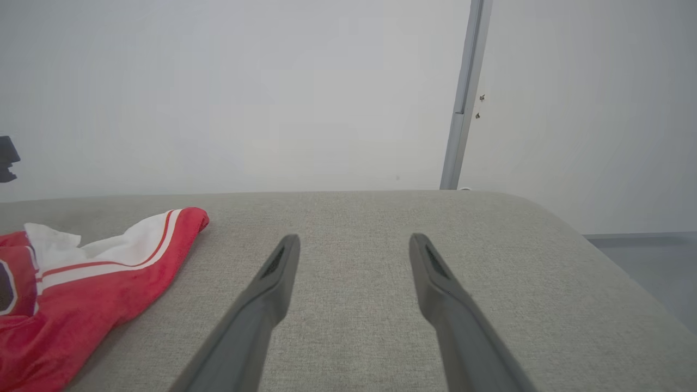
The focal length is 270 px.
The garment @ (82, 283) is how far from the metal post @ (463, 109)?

Around 25.7 inches.

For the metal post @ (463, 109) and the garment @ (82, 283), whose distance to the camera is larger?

The metal post.

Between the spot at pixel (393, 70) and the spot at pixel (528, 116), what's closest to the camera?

The spot at pixel (393, 70).

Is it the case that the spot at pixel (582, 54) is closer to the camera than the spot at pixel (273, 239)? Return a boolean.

False

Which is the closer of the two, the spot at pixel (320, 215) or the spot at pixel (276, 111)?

The spot at pixel (320, 215).

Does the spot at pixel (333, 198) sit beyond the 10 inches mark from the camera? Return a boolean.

True

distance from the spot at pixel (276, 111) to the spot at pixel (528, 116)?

Around 22.2 inches.

